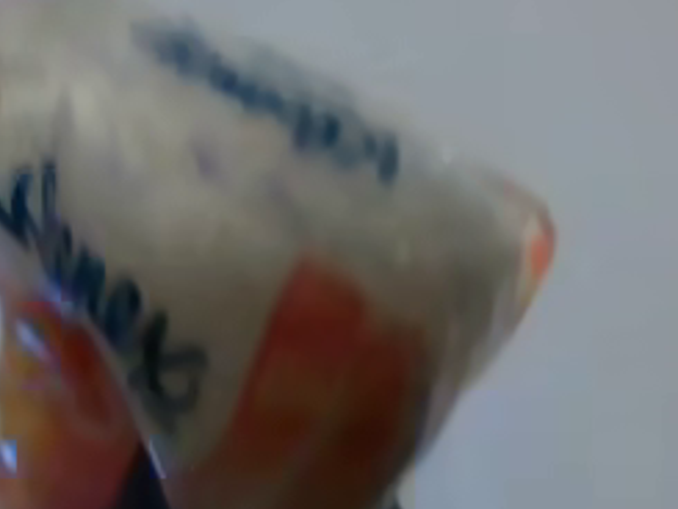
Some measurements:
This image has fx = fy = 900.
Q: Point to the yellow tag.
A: can't see any yellow tag
Q: Find the depth of the surface at column 352, row 347. A rough figure will do. Don't use digits.
A: seven centimetres
Q: Tell me if the surface at column 197, row 338 is nearer to the camera than 4 centimetres. Answer yes or no.
A: no
